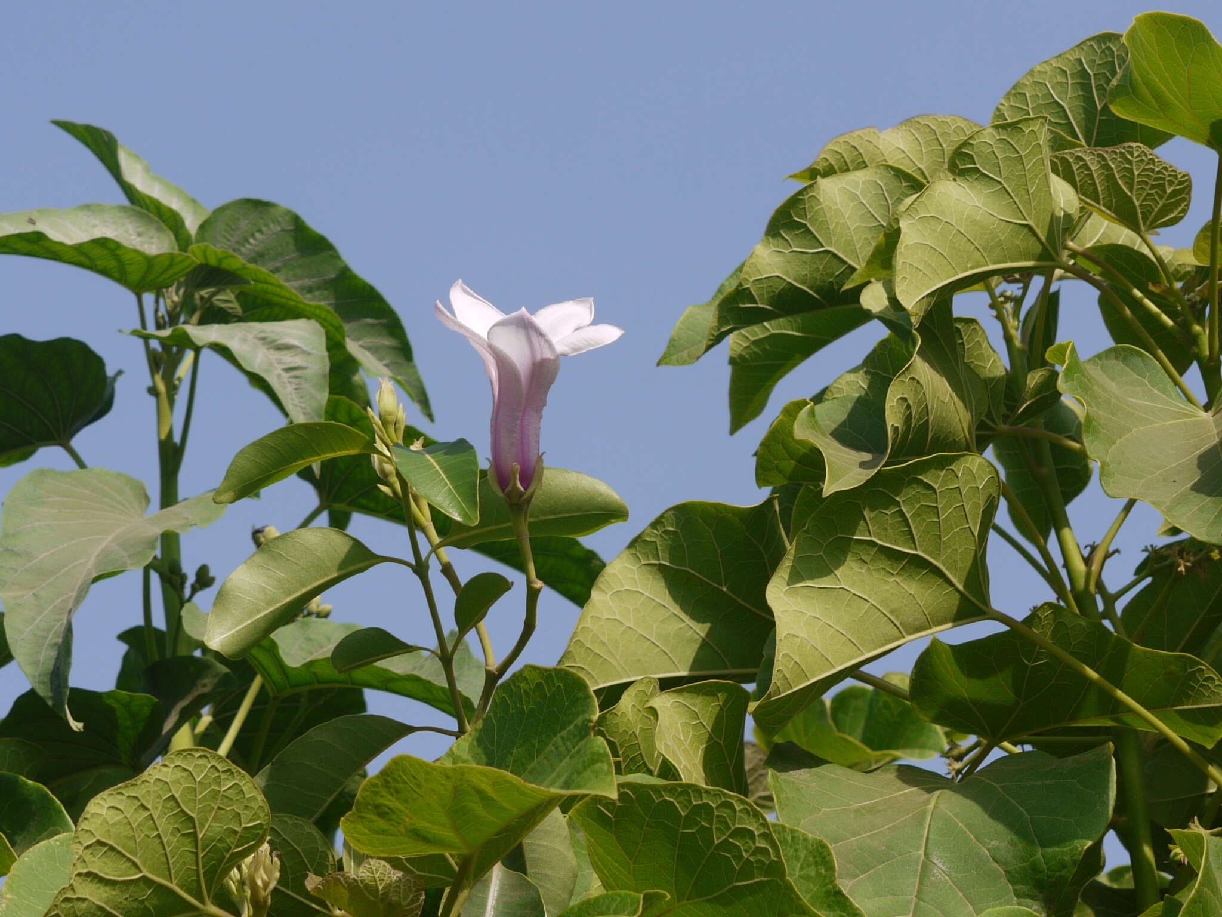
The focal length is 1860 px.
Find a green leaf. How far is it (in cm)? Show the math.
Position in the image: (879, 575)
Edges: (752, 711), (988, 462)
Apparent size = √((988 - 752)² + (711 - 462)²) = 343 px
Physical size ≈ 9.9 cm
Distance from the camera = focal length × physical size / apparent size = 1860 × 9.9 / 343 = 53.7 cm
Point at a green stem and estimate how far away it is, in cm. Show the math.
Position in the image: (433, 606)
Edges: (398, 477), (465, 731)
Apparent size = √((465 - 398)² + (731 - 477)²) = 263 px
Physical size ≈ 7.5 cm
Distance from the camera = focal length × physical size / apparent size = 1860 × 7.5 / 263 = 53.0 cm
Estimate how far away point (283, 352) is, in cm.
74.1
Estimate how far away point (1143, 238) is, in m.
0.610
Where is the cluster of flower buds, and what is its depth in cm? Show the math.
Position in the image: (388, 437)
Edges: (386, 379), (390, 498)
Apparent size = √((390 - 386)² + (498 - 379)²) = 119 px
Physical size ≈ 3.5 cm
Distance from the camera = focal length × physical size / apparent size = 1860 × 3.5 / 119 = 54.7 cm
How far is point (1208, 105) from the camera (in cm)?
57.7
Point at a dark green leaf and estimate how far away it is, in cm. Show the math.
Position in the image: (683, 598)
Edges: (583, 674), (778, 525)
Apparent size = √((778 - 583)² + (674 - 525)²) = 245 px
Physical size ≈ 7.7 cm
Distance from the camera = focal length × physical size / apparent size = 1860 × 7.7 / 245 = 58.5 cm
